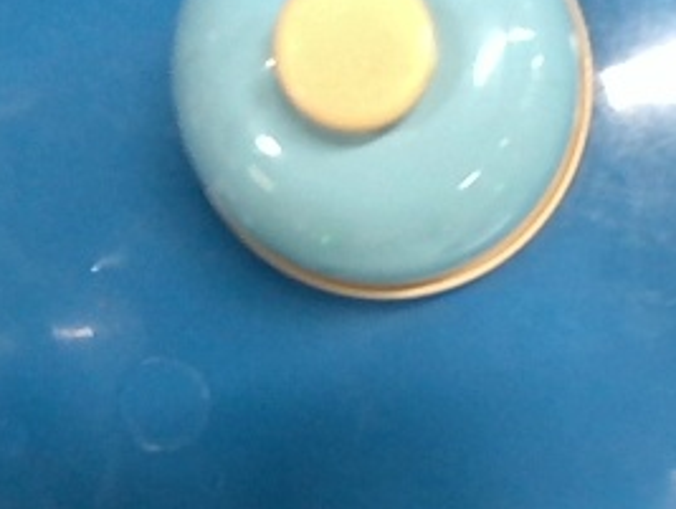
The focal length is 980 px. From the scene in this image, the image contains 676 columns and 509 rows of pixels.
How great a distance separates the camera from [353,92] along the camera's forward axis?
125mm

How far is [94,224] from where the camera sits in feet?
0.58

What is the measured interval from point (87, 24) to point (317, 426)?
77 millimetres

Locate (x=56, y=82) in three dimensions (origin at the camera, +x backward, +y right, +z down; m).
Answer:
(-0.177, -0.046, -0.028)

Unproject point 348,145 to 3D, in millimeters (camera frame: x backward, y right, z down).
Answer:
(-130, 2, -14)

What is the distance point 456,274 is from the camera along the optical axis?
15.2cm

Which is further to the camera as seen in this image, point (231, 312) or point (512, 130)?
point (231, 312)

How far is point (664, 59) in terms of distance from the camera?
0.16 m

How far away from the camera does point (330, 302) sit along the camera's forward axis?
170mm

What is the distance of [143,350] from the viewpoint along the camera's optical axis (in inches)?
6.88

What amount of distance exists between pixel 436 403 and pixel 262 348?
0.104ft

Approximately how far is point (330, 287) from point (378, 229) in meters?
0.02

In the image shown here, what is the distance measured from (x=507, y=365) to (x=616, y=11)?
6.1 centimetres

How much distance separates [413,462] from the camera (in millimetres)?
168

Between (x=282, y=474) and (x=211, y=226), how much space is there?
0.146 ft

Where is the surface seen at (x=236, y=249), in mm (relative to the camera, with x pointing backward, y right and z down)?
(-172, -17, 0)

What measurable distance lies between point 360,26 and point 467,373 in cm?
6.6

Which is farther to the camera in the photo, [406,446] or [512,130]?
[406,446]

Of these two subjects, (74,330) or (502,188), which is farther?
(74,330)

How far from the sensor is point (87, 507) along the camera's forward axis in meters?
0.18

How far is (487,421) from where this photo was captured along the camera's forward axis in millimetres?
166
